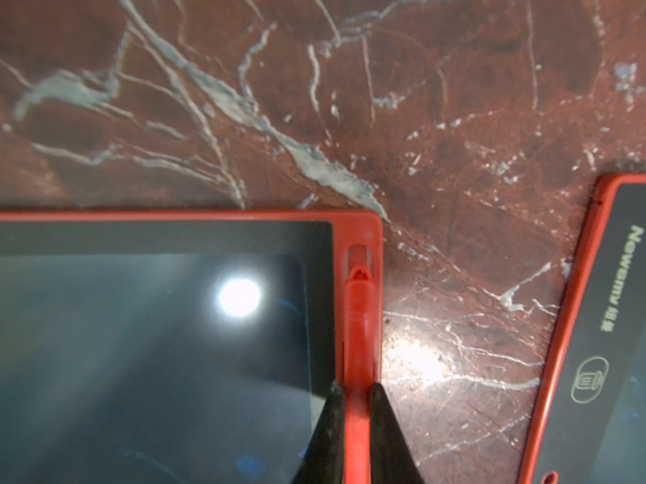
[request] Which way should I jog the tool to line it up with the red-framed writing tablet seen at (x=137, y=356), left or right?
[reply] left
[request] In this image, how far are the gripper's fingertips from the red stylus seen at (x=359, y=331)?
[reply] Around 0.025 m to the red stylus seen at (x=359, y=331).
